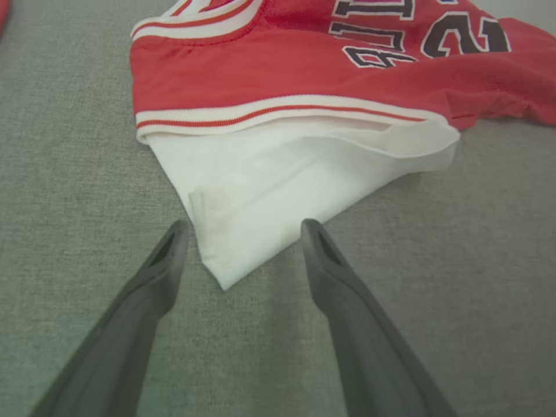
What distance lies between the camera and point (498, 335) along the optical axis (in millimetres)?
130

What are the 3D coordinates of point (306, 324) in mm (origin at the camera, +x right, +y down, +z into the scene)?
(11, 46, 111)

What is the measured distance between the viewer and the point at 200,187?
0.399 feet

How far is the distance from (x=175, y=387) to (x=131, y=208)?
7.4cm

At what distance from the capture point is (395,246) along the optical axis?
137mm

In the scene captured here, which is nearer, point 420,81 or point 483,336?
point 483,336

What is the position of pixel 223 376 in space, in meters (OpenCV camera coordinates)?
(-0.019, 0.061, 0.096)

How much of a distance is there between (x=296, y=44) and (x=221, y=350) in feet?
0.660

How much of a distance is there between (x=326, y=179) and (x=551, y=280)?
0.420 ft

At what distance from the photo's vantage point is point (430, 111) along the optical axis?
0.535 ft

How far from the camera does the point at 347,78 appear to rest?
190 millimetres

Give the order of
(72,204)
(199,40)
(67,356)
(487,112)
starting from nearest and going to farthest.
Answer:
1. (67,356)
2. (72,204)
3. (199,40)
4. (487,112)

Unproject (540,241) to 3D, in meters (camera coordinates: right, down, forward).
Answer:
(0.143, 0.018, 0.162)

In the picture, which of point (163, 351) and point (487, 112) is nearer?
point (163, 351)

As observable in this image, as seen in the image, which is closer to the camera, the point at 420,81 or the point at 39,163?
the point at 39,163

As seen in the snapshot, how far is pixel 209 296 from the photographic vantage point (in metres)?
0.106

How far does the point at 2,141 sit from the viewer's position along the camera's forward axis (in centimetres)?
11.6

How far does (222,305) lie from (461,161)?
0.163m

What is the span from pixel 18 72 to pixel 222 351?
0.617ft

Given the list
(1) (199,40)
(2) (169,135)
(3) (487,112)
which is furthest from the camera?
(3) (487,112)

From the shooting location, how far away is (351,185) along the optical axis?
5.53 inches

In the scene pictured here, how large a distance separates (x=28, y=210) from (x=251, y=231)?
3.80 inches

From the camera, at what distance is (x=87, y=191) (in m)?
0.114
